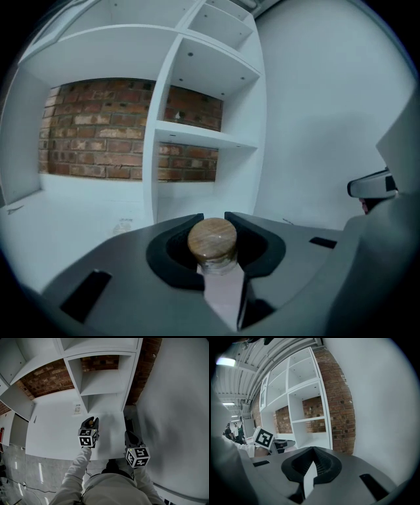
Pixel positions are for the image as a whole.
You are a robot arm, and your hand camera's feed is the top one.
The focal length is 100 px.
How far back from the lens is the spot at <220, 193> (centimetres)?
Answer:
roughly 42.4 centimetres
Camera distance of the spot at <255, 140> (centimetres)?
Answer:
roughly 27.5 centimetres
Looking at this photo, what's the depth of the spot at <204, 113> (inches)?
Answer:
roughly 19.1 inches
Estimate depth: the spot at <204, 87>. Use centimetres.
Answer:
roughly 34.1 centimetres
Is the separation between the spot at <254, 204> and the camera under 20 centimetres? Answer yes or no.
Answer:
no
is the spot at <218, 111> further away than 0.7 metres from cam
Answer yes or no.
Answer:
no
